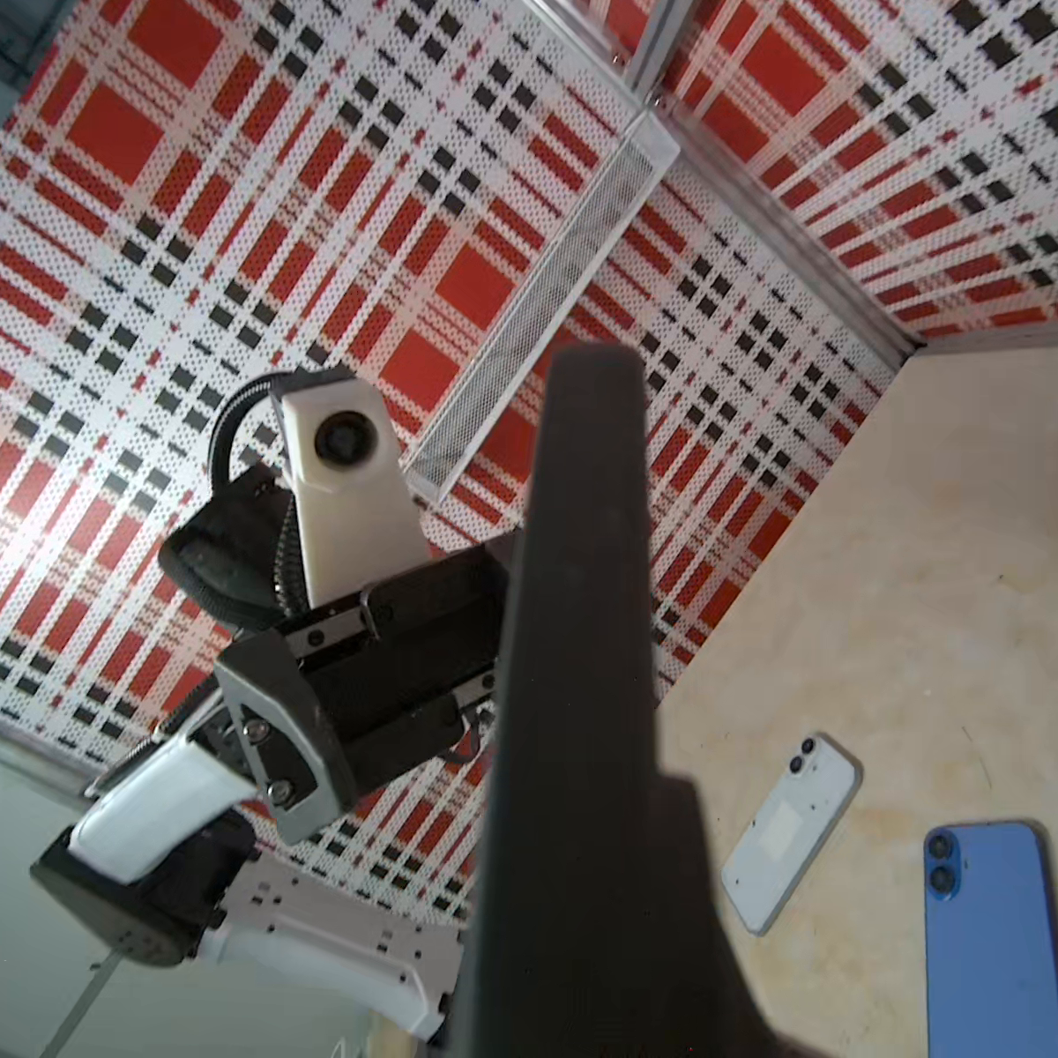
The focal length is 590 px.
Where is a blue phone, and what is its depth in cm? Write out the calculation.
Location: (991, 938)
Edges: (925, 942), (1056, 939)
Span in pixels = sqrt((1056 - 925)^2 + (942 - 939)^2) = 131 px
Actual span ≈ 6.8 cm
Distance = focal length * actual span / span in pixels = 590 * 6.8 / 131 = 30.6 cm
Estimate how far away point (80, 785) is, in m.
0.72
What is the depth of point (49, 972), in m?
0.79
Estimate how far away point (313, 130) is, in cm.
65.4
